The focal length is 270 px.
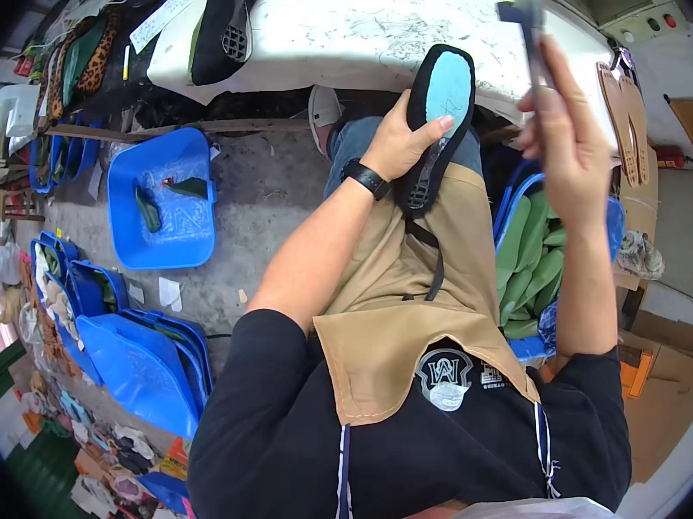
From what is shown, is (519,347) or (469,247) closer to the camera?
(469,247)

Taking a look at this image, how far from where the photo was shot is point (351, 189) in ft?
1.064

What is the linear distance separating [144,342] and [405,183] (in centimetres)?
88.9

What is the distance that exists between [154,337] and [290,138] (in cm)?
85.1

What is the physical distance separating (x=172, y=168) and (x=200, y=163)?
0.508ft

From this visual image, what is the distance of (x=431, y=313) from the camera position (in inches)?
11.28

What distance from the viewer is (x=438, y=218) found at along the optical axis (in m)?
0.395

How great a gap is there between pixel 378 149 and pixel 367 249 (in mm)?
150

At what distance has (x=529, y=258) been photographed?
580 mm

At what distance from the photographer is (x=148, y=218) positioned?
3.071 feet

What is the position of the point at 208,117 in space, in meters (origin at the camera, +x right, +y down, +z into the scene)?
(-0.557, -0.561, 0.845)

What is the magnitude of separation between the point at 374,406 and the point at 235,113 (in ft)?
3.326

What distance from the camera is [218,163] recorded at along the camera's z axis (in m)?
0.929

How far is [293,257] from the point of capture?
31.9 centimetres

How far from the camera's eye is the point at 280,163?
0.939 meters

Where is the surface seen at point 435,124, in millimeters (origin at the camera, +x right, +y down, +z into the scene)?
(105, -160, 275)

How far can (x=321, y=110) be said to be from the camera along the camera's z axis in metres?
0.711

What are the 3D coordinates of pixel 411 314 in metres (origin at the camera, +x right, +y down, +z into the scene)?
(0.072, 0.061, 0.285)

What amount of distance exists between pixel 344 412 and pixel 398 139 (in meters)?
0.294
